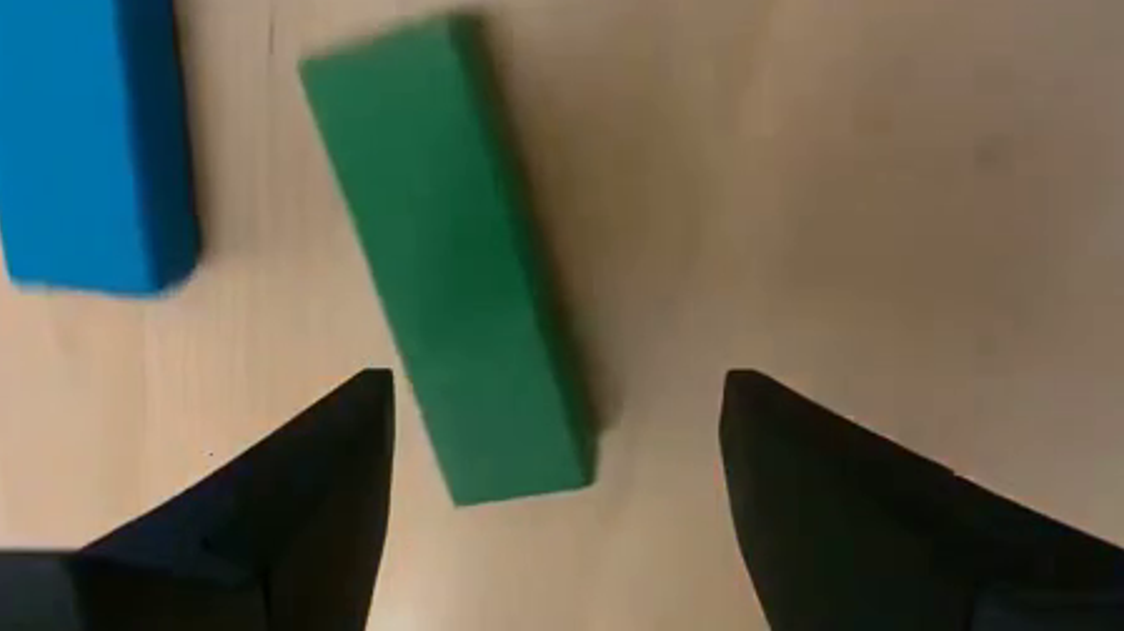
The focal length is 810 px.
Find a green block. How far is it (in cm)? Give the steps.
Pixel: (451, 254)
Opposite edges: (387, 31), (519, 496)
Size in pixels = sqrt((519 - 387)^2 + (496 - 31)^2) = 483 px
Actual size ≈ 7.4 cm
Depth = focal length * actual size / size in pixels = 810 * 7.4 / 483 = 12.4 cm
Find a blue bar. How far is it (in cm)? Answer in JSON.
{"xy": [63, 53], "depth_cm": 11.8}
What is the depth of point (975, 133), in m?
0.110
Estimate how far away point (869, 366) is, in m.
0.125
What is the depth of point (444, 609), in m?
0.160
